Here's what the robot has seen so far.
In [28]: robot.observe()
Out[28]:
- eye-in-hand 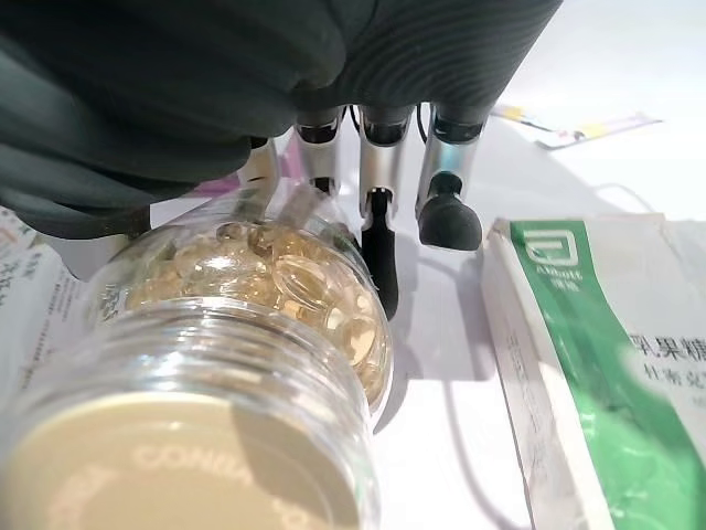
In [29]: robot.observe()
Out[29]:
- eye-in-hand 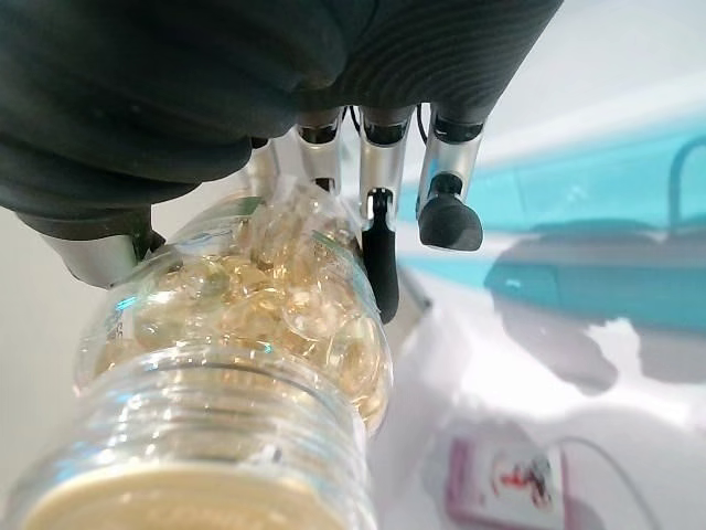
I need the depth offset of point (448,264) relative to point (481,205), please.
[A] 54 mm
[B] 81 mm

[B] 81 mm

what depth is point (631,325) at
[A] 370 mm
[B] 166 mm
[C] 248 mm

[C] 248 mm

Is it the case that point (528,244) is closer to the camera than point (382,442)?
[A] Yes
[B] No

[A] Yes

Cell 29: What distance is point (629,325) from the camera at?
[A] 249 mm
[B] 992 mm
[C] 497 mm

[A] 249 mm

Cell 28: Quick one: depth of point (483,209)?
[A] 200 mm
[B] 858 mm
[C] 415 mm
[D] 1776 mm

[A] 200 mm

